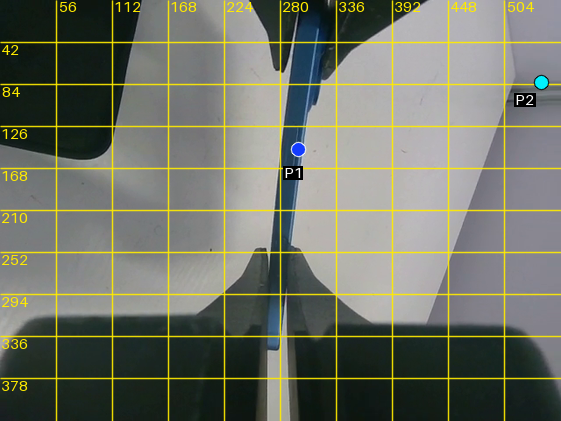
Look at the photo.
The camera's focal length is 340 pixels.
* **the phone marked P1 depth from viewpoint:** 118mm
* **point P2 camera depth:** 644mm
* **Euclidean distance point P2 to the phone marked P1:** 753mm
